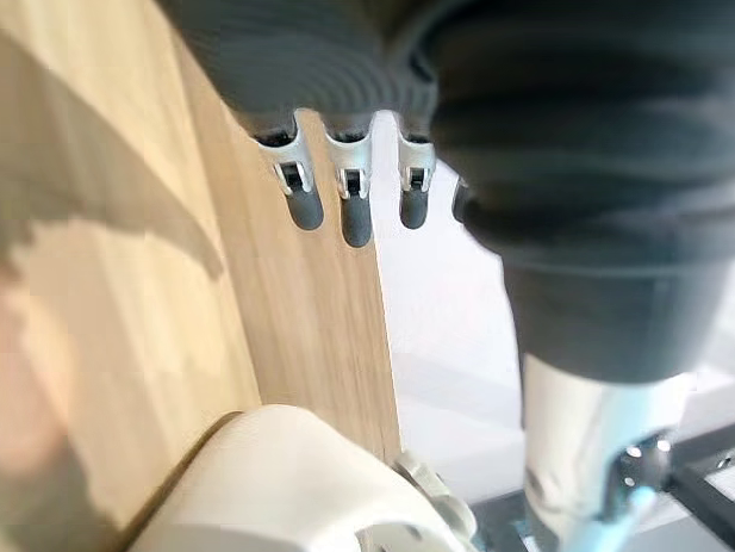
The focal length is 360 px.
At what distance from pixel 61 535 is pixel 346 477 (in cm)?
5.9

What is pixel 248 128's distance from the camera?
0.312 feet

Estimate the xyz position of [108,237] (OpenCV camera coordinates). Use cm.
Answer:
(-5.4, -0.8, 7.8)

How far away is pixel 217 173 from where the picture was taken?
12.7 centimetres

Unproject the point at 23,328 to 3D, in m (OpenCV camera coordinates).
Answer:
(-0.052, 0.008, 0.056)

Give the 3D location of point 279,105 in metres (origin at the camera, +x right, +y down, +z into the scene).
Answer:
(-0.020, -0.038, 0.083)

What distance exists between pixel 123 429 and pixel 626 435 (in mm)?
99

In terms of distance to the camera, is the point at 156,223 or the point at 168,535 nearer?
the point at 168,535

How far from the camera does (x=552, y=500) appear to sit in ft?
0.288

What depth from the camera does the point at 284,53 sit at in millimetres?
67

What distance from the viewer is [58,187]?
0.068 m

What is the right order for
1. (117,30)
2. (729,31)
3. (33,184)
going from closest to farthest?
(729,31), (33,184), (117,30)

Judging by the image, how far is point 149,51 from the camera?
10.7cm

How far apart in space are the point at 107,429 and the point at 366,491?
0.060 meters

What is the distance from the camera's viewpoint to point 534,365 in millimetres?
68

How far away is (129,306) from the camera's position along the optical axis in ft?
0.264

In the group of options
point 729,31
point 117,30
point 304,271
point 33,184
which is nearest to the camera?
point 729,31

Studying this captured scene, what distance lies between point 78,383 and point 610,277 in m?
0.089

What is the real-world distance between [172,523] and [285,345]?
2.98 inches

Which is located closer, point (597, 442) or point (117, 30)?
point (597, 442)

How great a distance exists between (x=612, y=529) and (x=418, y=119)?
116 millimetres

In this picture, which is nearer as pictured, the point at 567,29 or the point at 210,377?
the point at 567,29

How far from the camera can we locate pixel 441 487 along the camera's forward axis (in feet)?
0.535
